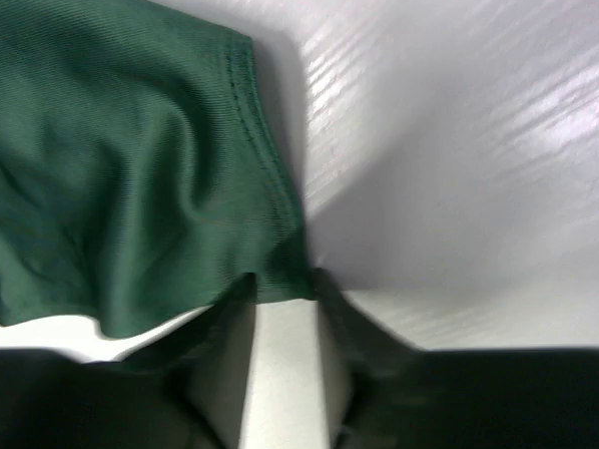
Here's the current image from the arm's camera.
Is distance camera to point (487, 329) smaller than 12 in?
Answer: Yes
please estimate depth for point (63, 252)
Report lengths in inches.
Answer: ~6.5 in
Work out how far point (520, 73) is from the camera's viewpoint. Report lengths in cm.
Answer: ~10.1 cm
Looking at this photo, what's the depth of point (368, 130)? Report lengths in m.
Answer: ~0.120 m
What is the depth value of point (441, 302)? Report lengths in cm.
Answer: ~13.7 cm
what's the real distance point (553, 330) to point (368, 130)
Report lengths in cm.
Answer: ~8.9 cm
